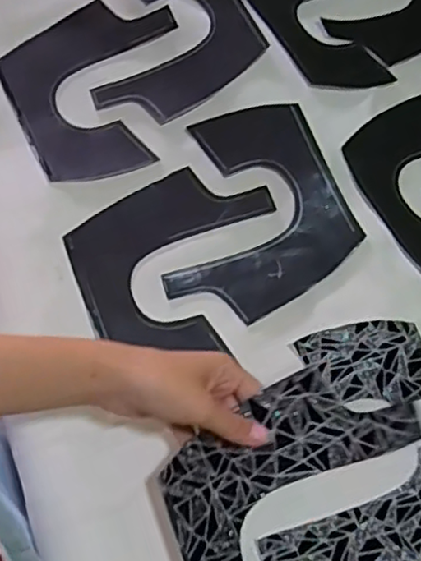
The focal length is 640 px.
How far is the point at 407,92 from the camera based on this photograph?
624mm

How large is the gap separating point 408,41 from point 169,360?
445 mm

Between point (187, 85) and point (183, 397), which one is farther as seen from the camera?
point (187, 85)

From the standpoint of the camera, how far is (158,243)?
55.8 centimetres

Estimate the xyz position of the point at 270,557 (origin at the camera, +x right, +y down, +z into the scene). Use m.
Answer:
(0.042, 0.196, 0.484)

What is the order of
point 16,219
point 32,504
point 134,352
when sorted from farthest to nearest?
point 16,219, point 32,504, point 134,352

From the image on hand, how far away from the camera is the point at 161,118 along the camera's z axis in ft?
1.946

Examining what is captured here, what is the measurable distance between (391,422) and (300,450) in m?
0.064

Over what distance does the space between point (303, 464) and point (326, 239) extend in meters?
0.198

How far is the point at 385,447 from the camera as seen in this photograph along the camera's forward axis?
41.3 cm

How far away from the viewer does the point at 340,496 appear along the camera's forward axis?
1.649 feet

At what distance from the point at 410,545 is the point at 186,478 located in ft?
0.575

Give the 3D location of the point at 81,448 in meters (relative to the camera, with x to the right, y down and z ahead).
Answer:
(-0.097, 0.124, 0.495)

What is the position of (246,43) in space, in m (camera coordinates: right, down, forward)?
(0.034, -0.229, 0.589)

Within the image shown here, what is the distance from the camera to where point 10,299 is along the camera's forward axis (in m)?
0.522

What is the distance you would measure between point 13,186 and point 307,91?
0.285m

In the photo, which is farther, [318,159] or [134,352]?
[318,159]

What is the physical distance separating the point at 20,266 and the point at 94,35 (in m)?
0.256

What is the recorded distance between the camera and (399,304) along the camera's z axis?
1.758ft

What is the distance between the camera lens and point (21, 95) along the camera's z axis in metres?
0.599

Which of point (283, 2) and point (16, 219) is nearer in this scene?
point (16, 219)

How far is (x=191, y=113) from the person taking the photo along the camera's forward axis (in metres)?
0.589

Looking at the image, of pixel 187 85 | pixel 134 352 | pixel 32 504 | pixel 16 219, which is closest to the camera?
pixel 134 352
